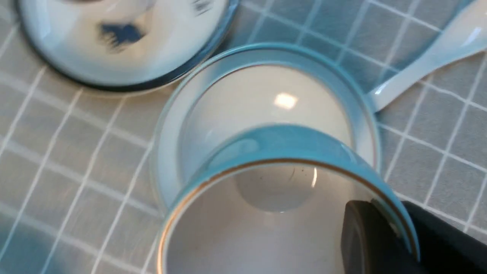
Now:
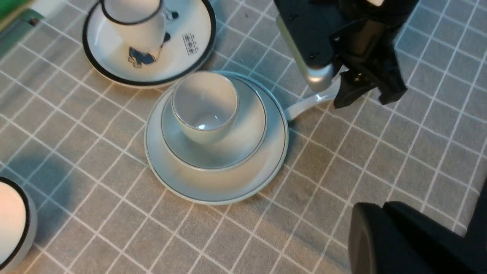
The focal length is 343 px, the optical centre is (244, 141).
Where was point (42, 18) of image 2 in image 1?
out of view
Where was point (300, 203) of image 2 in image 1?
hidden
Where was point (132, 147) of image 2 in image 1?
[137, 190]
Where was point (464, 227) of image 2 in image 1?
out of view
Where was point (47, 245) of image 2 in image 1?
out of view
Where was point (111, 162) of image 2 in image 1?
[109, 218]
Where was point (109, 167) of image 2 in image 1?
[108, 226]
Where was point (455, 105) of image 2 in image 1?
out of view
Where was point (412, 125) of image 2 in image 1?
out of view
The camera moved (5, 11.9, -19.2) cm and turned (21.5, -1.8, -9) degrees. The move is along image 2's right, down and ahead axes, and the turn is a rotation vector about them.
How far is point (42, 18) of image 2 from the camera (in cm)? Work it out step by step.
Same point in image 1: out of view, so can't triangulate
Depth ~ 52.8 cm
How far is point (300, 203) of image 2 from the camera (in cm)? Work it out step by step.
Same point in image 1: hidden, so can't triangulate
Depth ~ 41.8 cm
